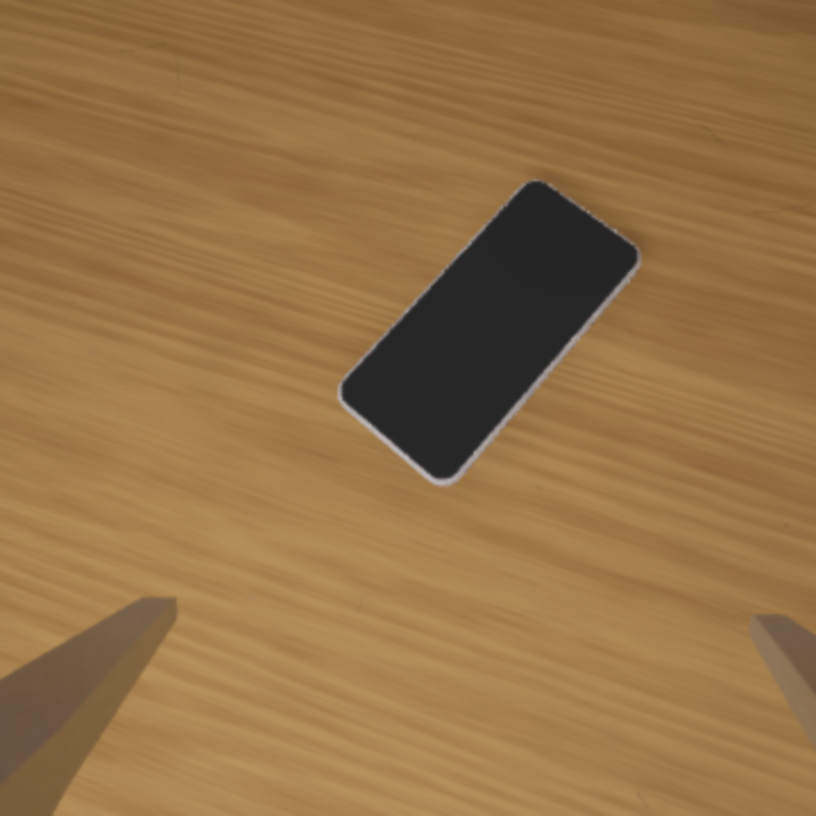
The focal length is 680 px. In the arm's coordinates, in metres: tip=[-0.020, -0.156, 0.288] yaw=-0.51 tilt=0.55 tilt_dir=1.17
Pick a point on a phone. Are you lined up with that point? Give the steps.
Phone: pixel (488, 332)
Spot straight below the gripper: (495, 598)
Gap right in the picture ≈ -0.005 m
Gap up in the picture ≈ 0.124 m
Picture right, in the arm's axes = (cos(yaw), sin(yaw)) = (cos(-0.51), sin(-0.51)) = (0.873, -0.488)
Picture up, in the arm's axes = (-sin(yaw), cos(yaw)) = (0.488, 0.873)
Move = gap right · picture right + gap up · picture up = -0.005 · (0.873, -0.488) + 0.124 · (0.488, 0.873) = (0.056, 0.111) m
Goal = tip + move = (-0.020, -0.156) + (0.056, 0.111) = (0.036, -0.045) m
Length of the move = √(0.056² + 0.111²) = 0.124 m
Lined up (within 0.02 m)? 0.124 ≥ 0.02, so no
